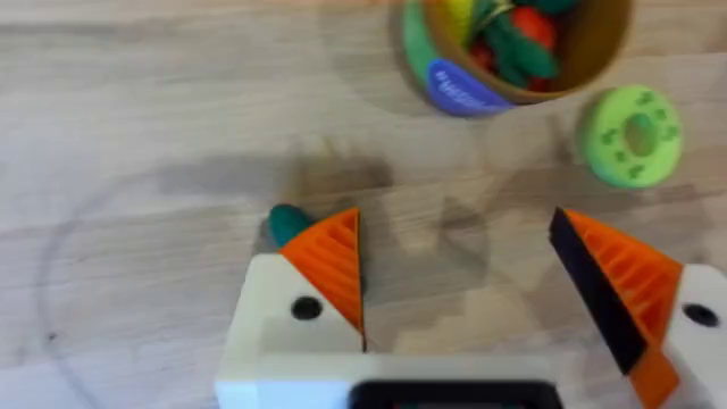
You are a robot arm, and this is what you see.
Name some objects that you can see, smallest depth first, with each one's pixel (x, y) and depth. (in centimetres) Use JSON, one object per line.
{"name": "dark green toy", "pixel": [518, 59], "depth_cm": 25.6}
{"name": "dark green toy", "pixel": [285, 222], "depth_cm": 28.2}
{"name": "green ring toy", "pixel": [632, 138], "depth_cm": 36.9}

